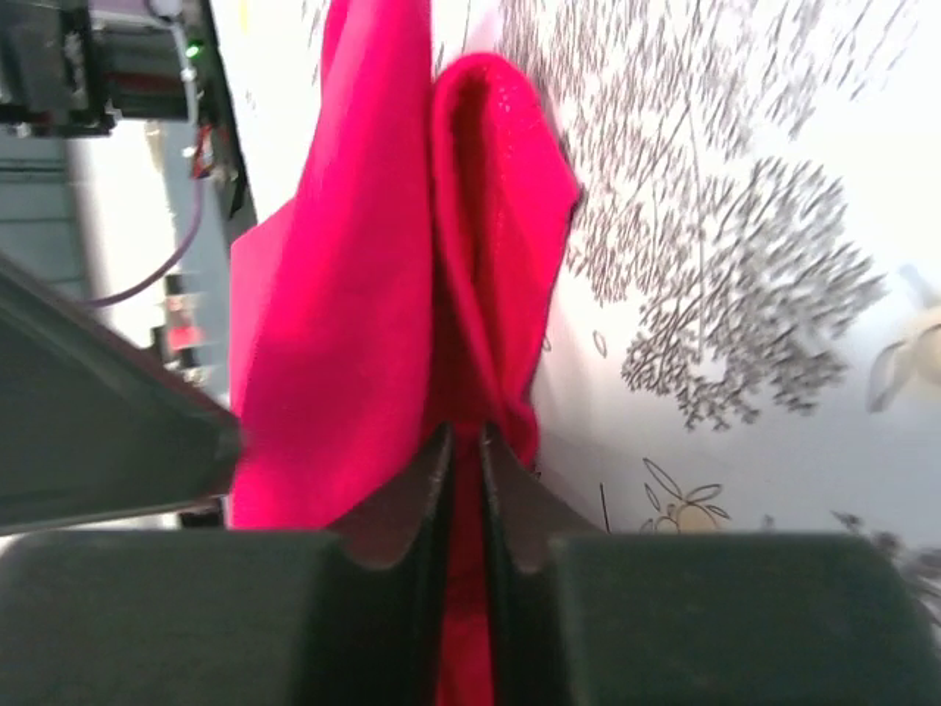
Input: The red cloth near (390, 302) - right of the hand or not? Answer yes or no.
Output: No
